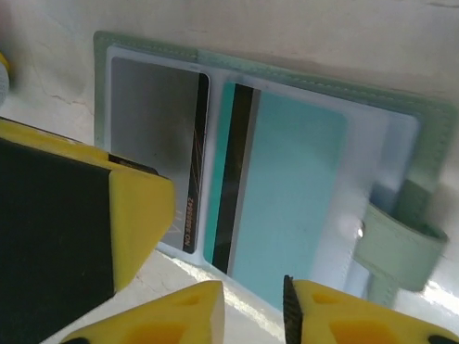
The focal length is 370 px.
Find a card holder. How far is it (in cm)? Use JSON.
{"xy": [300, 151], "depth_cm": 13.3}
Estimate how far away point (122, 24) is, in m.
0.170
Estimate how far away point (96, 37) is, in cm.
17.9
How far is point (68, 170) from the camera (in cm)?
8.9
